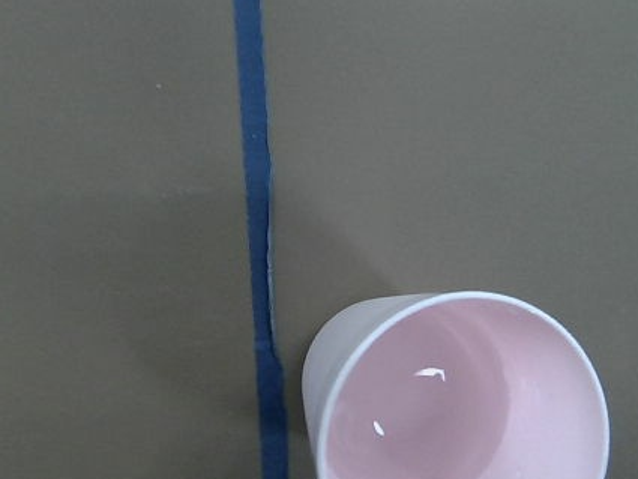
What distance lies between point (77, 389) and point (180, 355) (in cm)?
3.6

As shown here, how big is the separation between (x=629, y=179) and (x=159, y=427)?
20.3 cm

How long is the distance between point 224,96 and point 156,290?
72 mm

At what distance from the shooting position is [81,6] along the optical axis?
23.8 cm

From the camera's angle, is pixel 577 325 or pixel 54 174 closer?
pixel 54 174

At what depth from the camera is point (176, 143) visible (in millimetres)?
244

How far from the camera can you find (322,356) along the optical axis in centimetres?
22.2

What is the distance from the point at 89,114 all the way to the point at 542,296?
0.18 m

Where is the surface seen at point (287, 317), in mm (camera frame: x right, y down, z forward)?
(-11, 28, 252)

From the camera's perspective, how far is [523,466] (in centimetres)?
22.6

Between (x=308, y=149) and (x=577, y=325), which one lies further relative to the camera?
(x=577, y=325)

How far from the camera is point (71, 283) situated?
23.8 centimetres

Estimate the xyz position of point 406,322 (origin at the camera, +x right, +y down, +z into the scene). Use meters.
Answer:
(0.031, 0.030, 0.252)

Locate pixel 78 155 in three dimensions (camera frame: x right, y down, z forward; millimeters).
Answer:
(-82, -29, 238)

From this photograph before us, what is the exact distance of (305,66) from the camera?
0.25 m

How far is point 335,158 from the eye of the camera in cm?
25.5

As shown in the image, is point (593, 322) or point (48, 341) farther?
point (593, 322)

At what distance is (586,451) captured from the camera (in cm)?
20.2

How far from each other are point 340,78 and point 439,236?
0.227 ft

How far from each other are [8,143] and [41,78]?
0.02 metres

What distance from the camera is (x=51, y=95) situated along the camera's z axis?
23.6 cm
